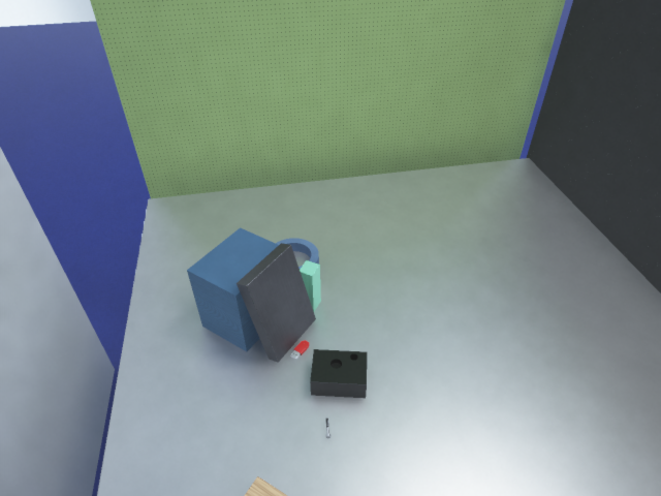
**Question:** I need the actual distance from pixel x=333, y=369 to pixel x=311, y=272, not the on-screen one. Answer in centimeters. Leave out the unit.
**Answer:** 17.3

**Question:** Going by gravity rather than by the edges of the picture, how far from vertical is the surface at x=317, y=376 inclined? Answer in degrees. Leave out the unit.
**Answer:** 89

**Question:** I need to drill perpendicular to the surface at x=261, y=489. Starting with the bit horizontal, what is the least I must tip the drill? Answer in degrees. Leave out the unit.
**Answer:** 90

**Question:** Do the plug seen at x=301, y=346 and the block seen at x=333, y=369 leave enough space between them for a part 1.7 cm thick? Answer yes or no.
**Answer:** yes

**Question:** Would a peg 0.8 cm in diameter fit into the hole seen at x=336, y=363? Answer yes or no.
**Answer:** yes

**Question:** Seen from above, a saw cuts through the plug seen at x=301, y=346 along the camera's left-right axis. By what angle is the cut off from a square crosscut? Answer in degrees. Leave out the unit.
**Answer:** 35

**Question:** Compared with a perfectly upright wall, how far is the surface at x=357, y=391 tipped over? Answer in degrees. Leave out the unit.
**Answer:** 0

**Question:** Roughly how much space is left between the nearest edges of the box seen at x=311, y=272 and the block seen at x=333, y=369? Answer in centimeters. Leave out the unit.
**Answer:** 11.1

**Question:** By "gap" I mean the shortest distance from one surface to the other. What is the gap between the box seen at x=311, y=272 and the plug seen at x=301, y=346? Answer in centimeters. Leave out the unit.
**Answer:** 6.9

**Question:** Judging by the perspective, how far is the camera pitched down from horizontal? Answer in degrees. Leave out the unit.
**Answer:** 41

